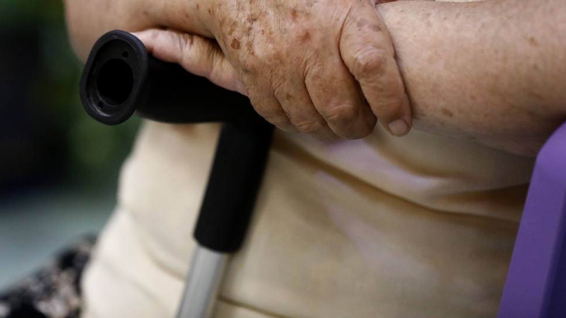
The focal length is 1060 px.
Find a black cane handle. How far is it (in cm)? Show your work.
Location: (152, 87)
Edge pixels: (84, 69), (258, 117)
Size in pixels = √((258 − 84)² + (117 − 69)²) = 180 px
Real size ≈ 8.8 cm
Depth = focal length × real size ÷ size in pixels = 1060 × 8.8 ÷ 180 = 51.8 cm
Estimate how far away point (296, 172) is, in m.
0.583
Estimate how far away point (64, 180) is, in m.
1.558
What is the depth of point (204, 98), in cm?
53.3
